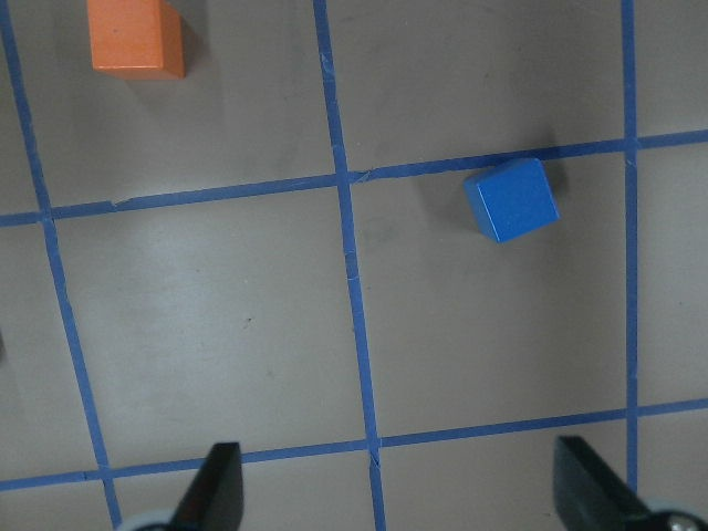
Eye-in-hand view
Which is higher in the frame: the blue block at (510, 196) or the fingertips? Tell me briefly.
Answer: In the frame, the blue block at (510, 196) appears higher than the fingertips.
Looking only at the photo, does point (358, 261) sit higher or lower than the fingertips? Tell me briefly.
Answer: In the photo, point (358, 261) appears higher than the fingertips.
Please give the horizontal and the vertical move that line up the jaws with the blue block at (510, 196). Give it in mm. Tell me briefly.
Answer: That's 100 mm right and 84 mm up.
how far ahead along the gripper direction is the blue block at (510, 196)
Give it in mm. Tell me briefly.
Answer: It's 228 mm.
